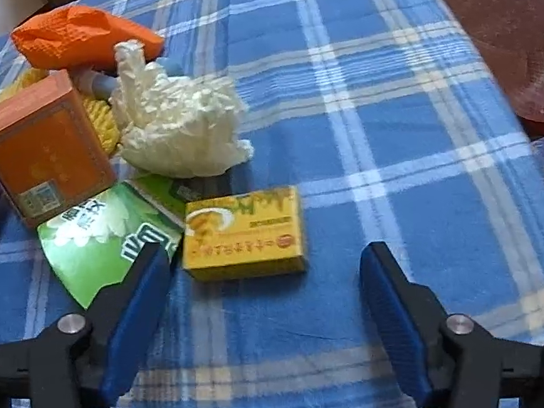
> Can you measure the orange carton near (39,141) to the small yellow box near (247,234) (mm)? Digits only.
83
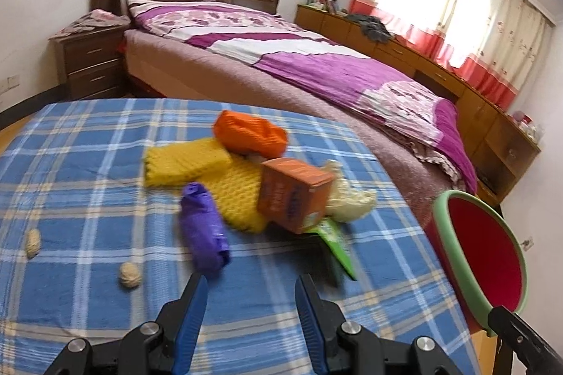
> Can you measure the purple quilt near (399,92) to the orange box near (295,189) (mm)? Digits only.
1218
